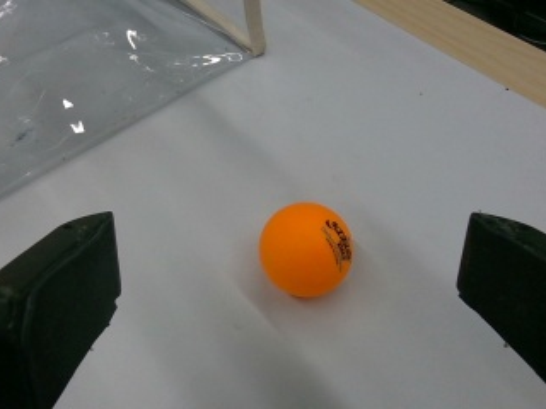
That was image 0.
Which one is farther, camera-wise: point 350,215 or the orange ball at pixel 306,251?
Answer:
point 350,215
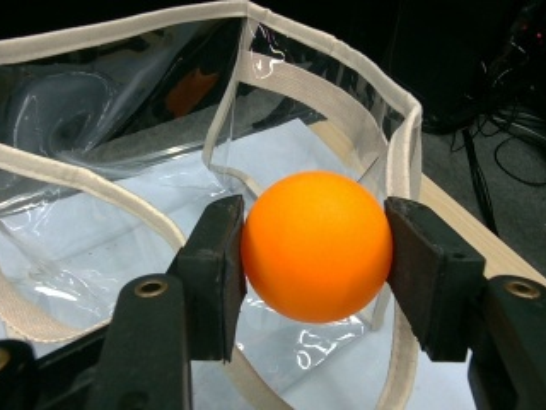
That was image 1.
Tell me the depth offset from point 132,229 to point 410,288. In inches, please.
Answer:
-11.1
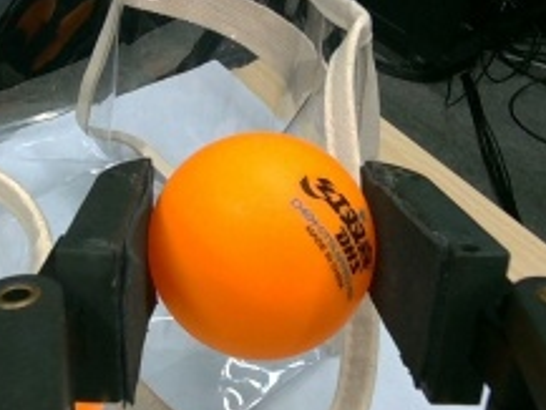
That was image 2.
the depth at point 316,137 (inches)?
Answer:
7.0
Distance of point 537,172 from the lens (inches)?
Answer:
56.3
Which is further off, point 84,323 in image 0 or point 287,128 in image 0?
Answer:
point 287,128 in image 0
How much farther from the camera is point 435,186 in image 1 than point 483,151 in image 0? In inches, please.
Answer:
9.3
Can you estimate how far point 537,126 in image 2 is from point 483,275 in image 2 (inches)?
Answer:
64.5
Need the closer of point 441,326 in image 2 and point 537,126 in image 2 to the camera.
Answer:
point 441,326 in image 2
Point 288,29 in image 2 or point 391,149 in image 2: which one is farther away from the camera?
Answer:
point 391,149 in image 2
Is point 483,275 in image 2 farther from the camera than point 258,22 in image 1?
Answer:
No
